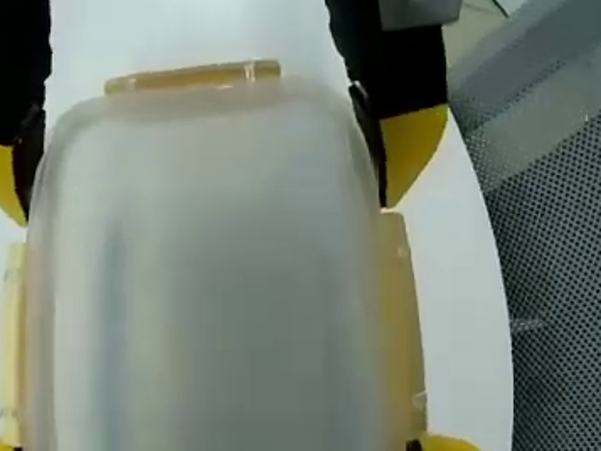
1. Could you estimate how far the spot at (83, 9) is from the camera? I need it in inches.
9.6 inches or so.
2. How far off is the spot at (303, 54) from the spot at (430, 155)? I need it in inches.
About 6.4 inches.
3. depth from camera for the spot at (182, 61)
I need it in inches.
About 8.5 inches from the camera.
